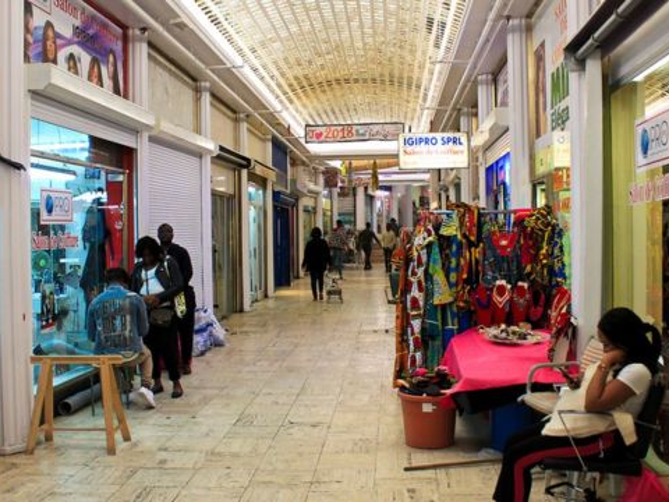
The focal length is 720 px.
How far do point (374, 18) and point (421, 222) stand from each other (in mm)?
5558

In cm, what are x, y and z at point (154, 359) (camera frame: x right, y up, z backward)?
(-156, -93, -621)

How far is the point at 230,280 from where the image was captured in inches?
472

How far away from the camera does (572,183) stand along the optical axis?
178 inches

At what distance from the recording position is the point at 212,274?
10.2 metres

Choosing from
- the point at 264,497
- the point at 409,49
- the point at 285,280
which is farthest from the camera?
the point at 285,280

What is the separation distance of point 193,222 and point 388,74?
19.8 ft

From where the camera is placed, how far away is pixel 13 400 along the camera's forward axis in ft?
14.9

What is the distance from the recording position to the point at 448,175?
16.8 metres

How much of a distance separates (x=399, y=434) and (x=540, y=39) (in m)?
4.20

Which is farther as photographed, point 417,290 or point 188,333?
point 188,333

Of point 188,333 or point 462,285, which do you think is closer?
point 462,285

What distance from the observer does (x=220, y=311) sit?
11150 mm

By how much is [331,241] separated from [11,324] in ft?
46.7

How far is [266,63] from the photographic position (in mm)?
11093

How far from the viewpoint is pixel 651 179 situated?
142 inches

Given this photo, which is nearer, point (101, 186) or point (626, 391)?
point (626, 391)

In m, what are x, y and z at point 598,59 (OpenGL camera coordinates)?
(1.55, 1.12, -4.17)

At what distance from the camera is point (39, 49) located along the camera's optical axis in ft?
18.0

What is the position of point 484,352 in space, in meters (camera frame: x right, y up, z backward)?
(0.95, -0.64, -4.53)

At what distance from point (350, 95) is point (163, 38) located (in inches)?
340

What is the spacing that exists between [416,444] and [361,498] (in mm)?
893

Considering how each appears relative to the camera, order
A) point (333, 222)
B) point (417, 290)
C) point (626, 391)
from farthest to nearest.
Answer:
point (333, 222)
point (417, 290)
point (626, 391)
